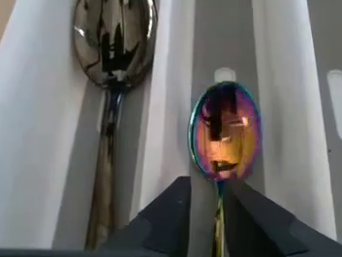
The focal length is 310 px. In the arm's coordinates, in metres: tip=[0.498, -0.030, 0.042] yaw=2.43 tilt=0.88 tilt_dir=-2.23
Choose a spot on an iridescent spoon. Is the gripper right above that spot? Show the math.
Iridescent spoon: at (226, 143)
Going straight down, the gripper lands at: (206, 218)
Error right in the image ~ 0.009 m
Error up in the image ~ 0.028 m
Image right, in the arm's axes = (cos(yaw), sin(yaw)) = (cos(2.43), sin(2.43)) = (-0.757, 0.653)
Image up, in the arm's axes = (-sin(yaw), cos(yaw)) = (-0.653, -0.757)
Move = error right * image right + error up * image up = 0.009 * (-0.757, 0.653) + 0.028 * (-0.653, -0.757) = (-0.025, -0.015) m
New position = tip + move = (0.498, -0.030) + (-0.025, -0.015) = (0.473, -0.045) m
Length of the move = sqrt((-0.025)**2 + (-0.015)**2) = 0.029 m
Lined up (within 0.02 m)? 0.029 >= 0.02, so no
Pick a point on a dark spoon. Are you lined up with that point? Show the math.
Dark spoon: at (113, 33)
Going straight down, the gripper lands at: (206, 218)
Error right in the image ~ -0.041 m
Error up in the image ~ 0.080 m
Image right, in the arm's axes = (cos(yaw), sin(yaw)) = (cos(2.43), sin(2.43)) = (-0.757, 0.653)
Image up, in the arm's axes = (-sin(yaw), cos(yaw)) = (-0.653, -0.757)
Move = error right * image right + error up * image up = -0.041 * (-0.757, 0.653) + 0.080 * (-0.653, -0.757) = (-0.021, -0.087) m
New position = tip + move = (0.498, -0.030) + (-0.021, -0.087) = (0.477, -0.117) m
Length of the move = sqrt((-0.021)**2 + (-0.087)**2) = 0.089 m
Lined up (within 0.02 m)? 0.089 >= 0.02, so no
